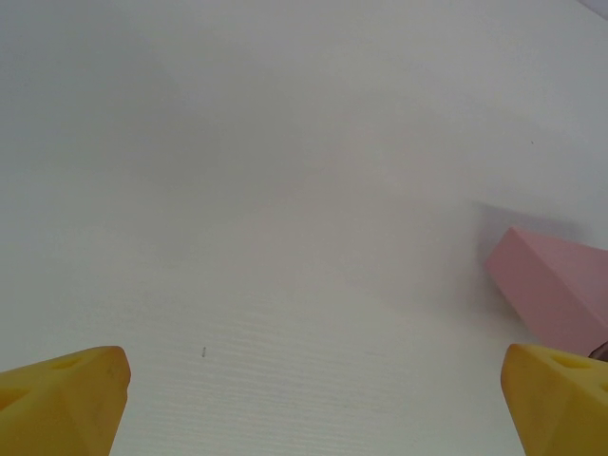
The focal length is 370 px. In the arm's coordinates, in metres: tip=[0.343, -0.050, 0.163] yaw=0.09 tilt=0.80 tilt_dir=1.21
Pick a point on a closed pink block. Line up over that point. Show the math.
Closed pink block: pixel (556, 294)
Where the gripper would land: (209, 340)
Error right in the picture ≈ 0.191 m
Error up in the picture ≈ 0.028 m
Picture right, in the arm's axes = (cos(yaw), sin(yaw)) = (cos(0.09), sin(0.09)) = (0.996, 0.090)
Picture up, in the arm's axes = (-sin(yaw), cos(yaw)) = (-0.090, 0.996)
Move = error right × picture right + error up × picture up = 0.191 × (0.996, 0.090) + 0.028 × (-0.090, 0.996) = (0.188, 0.045) m
Target = tip + move = (0.343, -0.050) + (0.188, 0.045) = (0.531, -0.005) m
Length of the move = √(0.188² + 0.045²) = 0.193 m
Lined up to begin with (within 0.02 m)? 0.193 ≥ 0.02, so no
